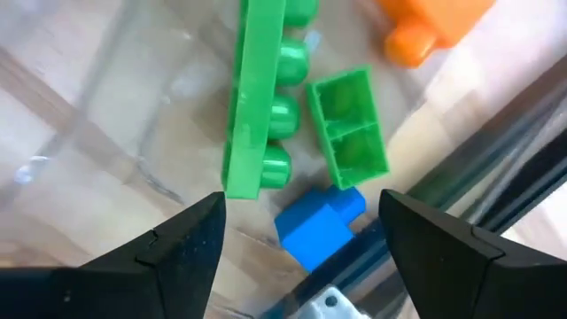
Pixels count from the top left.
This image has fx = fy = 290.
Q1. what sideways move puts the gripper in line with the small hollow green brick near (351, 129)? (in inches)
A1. Right: 1.1 in.

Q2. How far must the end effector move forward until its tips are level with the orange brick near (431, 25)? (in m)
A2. 0.082 m.

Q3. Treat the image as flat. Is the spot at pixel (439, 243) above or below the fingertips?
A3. Below.

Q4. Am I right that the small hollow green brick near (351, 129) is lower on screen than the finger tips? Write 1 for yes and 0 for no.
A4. 0.

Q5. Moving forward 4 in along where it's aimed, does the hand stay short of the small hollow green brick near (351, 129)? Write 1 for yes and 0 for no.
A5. 0

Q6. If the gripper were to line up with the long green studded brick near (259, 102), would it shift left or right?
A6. Left.

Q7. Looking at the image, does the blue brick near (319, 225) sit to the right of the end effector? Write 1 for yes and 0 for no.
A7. 1

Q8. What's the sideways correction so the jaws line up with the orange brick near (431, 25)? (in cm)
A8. Right: 7.4 cm.

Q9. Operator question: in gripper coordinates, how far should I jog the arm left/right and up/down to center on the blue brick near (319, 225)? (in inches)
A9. Right: 0.5 in, then down: 1.9 in.

